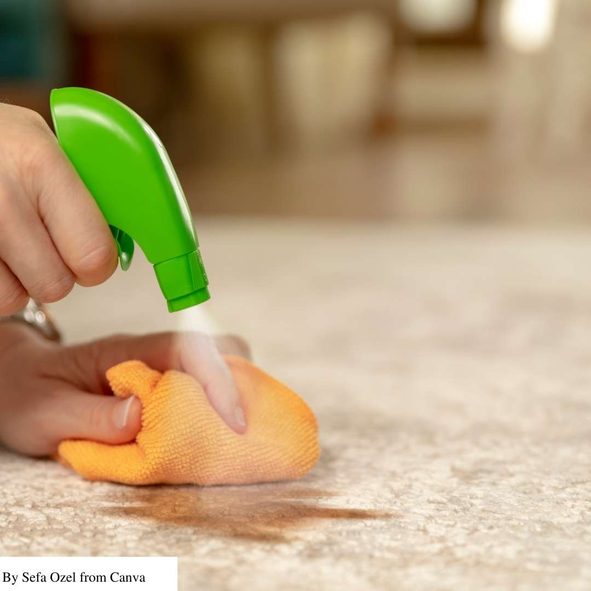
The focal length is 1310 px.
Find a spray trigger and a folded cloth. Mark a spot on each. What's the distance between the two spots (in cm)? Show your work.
Spray trigger: at (123, 247), depth ≈ 74.9 cm
Folded cloth: at (201, 431), depth ≈ 75.7 cm
Gap across the image ≈ 11.5 cm
Depth gap = 75.7 - 74.9 = 0.8 cm
Straight-line distance = sqrt(gap across the image^2 + depth gap^2) = sqrt(11.5^2 + 0.8^2) = 11.5 cm
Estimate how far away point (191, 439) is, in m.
0.751
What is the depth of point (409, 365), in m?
1.056
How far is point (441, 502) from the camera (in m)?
0.751
